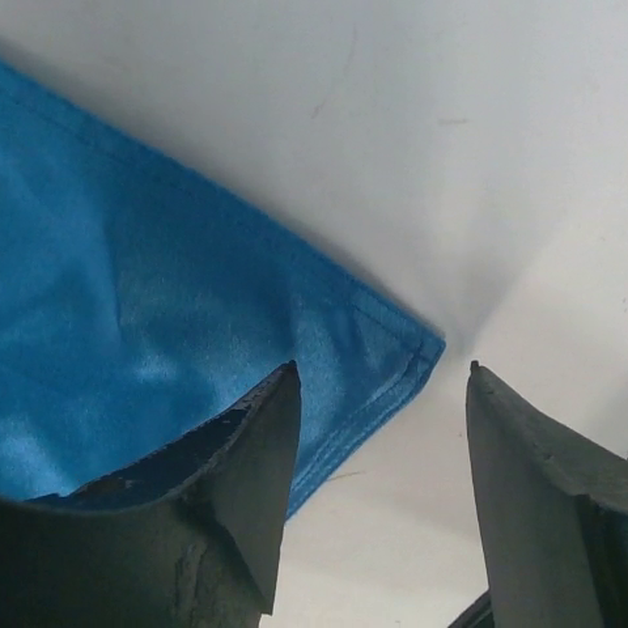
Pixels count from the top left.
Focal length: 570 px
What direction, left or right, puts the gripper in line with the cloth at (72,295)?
Left.
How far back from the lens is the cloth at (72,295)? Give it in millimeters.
Roughly 145 mm.
